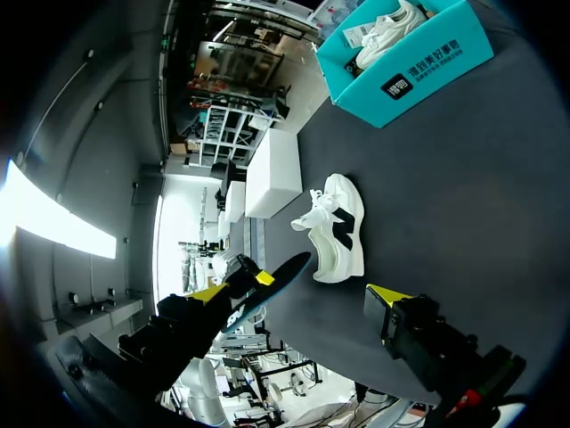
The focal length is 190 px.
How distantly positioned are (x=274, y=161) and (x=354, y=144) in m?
0.333

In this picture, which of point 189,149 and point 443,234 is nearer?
point 443,234

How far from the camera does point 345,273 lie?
417 millimetres

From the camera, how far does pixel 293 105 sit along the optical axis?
2.804 meters

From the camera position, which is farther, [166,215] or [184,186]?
[184,186]

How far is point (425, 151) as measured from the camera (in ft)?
0.988

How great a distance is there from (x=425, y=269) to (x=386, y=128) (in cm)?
33.6

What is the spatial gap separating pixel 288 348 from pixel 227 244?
1.647 metres

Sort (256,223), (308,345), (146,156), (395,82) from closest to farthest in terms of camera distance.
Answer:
1. (395,82)
2. (308,345)
3. (256,223)
4. (146,156)

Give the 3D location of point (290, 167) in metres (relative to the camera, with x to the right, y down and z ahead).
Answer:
(-0.031, -0.213, 0.743)

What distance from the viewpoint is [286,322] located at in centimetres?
78.9

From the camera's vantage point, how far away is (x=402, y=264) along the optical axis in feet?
1.126

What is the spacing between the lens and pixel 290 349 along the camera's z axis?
1.745m

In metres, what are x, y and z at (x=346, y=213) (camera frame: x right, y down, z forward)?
(0.119, -0.014, 0.449)

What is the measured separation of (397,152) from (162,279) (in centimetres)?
504.8

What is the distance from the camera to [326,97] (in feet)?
6.449

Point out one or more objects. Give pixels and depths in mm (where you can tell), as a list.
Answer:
- teal shoebox (401, 53)
- white shoe (337, 227): 433 mm

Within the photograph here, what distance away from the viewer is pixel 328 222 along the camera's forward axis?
1.422ft
